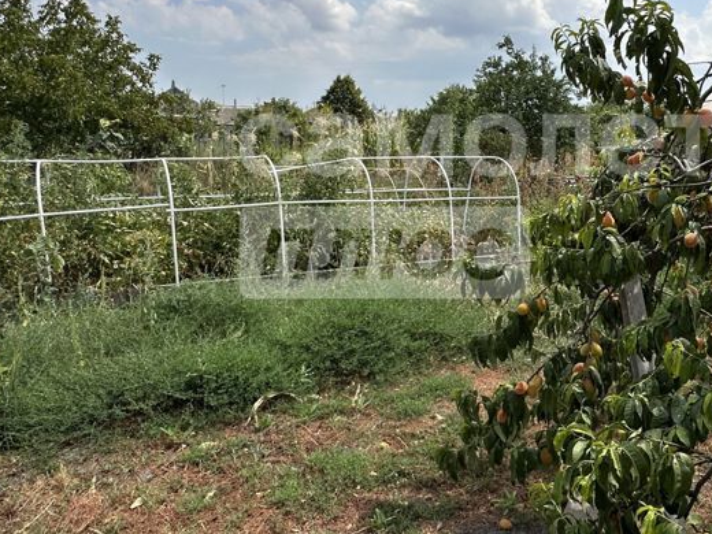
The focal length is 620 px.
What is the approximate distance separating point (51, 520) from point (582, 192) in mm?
2991

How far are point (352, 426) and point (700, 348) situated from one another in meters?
2.84

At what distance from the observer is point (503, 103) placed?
14.5 meters

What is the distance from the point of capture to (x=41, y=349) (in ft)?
16.4

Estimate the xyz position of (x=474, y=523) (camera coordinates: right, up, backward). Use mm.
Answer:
(602, -1254, -3148)

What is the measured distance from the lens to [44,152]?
10820 mm

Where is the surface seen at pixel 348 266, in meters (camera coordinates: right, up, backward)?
(-0.05, 0.03, -7.98)

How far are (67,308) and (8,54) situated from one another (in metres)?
7.46

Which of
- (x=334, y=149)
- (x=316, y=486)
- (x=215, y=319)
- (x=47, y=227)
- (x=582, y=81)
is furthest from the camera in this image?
(x=334, y=149)

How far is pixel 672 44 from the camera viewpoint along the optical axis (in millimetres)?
1774

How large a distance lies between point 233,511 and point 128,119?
36.7 feet

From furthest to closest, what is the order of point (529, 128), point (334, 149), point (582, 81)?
1. point (529, 128)
2. point (334, 149)
3. point (582, 81)

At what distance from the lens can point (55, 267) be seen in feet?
22.1

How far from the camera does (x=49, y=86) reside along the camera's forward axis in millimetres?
11488

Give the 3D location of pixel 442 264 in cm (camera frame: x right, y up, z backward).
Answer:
(116, 4, -807)

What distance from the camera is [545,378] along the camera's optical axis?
2.35 metres

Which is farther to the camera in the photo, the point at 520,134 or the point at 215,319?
the point at 520,134

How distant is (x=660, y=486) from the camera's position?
4.22 feet

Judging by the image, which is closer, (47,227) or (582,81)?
(582,81)

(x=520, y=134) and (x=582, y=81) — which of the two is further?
(x=520, y=134)

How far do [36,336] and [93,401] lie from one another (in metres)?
1.17

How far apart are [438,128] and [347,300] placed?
9.99m

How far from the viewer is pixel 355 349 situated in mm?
5175
